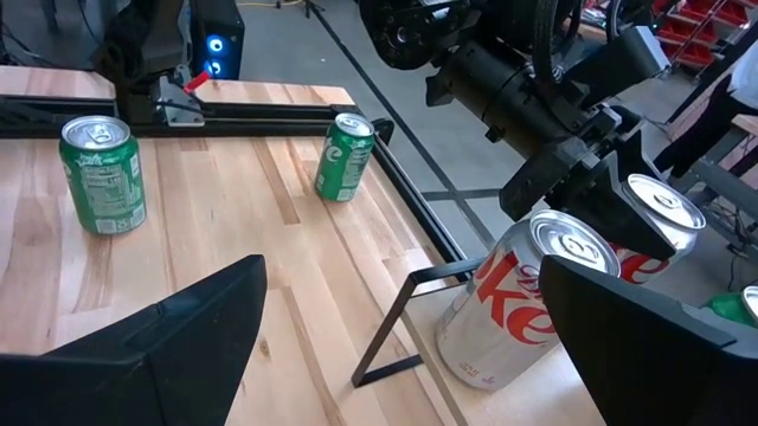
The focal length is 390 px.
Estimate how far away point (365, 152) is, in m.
0.523
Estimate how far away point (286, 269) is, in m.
0.467
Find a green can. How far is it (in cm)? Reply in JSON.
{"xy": [98, 148], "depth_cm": 35.3}
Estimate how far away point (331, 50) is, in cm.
310.5
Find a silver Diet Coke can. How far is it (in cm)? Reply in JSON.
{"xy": [495, 333], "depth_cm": 22.5}
